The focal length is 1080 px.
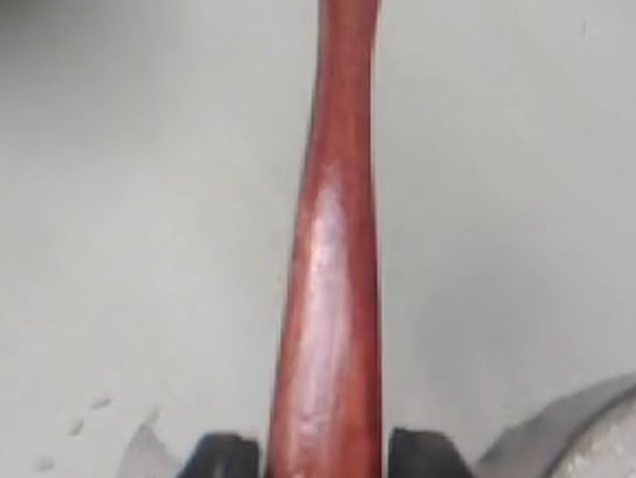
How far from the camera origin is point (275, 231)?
288 mm

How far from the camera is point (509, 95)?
1.102 ft

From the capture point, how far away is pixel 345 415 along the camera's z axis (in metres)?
0.106

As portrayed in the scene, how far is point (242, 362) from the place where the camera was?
0.279m

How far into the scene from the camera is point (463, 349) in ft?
1.033

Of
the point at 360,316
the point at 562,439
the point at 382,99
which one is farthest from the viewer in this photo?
the point at 382,99

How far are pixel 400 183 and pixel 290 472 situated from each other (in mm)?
212

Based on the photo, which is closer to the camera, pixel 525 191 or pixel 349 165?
pixel 349 165

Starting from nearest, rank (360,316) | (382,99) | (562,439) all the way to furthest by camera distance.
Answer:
1. (360,316)
2. (562,439)
3. (382,99)

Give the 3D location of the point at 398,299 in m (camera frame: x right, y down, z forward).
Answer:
(0.023, 0.017, 0.305)

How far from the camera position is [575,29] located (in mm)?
354

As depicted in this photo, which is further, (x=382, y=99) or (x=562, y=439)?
(x=382, y=99)

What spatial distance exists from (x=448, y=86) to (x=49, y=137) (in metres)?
0.124

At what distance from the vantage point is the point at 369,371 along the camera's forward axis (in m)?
0.110

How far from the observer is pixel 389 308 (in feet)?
0.994

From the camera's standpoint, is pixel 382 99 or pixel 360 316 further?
pixel 382 99

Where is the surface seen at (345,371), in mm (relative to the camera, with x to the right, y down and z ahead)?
(3, 13, 108)

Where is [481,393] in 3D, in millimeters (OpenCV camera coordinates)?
(48, 45, 316)

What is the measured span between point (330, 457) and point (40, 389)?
0.162 meters

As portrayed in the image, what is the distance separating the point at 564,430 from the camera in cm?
25.0

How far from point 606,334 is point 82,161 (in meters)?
0.177

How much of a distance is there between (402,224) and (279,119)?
0.048 metres

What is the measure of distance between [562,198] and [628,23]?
7.2 centimetres
